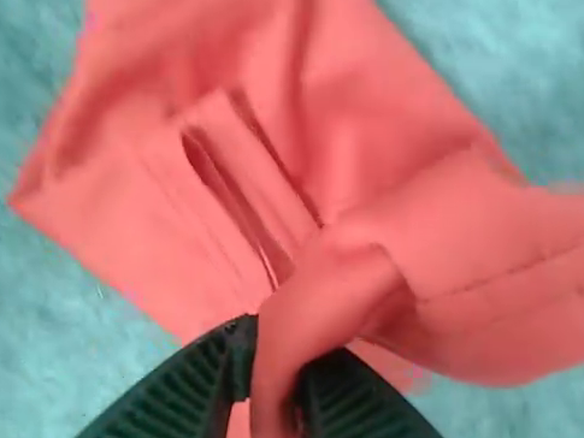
How far from the camera would you say the spot at pixel 117,336 is?
Answer: Around 229 millimeters.
How far into the scene is the spot at pixel 235,159, counting from the camera?
Answer: The depth is 196 millimeters.
400 millimeters — is the spot at pixel 125,39 closer than that to the camera? Yes or no?
Answer: Yes.
At what distance from the camera does the spot at pixel 249,40 appear?
Answer: 188 millimeters from the camera.
What's the camera's distance to the spot at pixel 135,5?
Answer: 187 millimeters.
At what distance from the camera does the spot at pixel 393,104 appear?
Answer: I'd say 197 millimeters.
In this picture, how far from the camera is the spot at pixel 441,83?
Answer: Estimated at 199 millimeters.
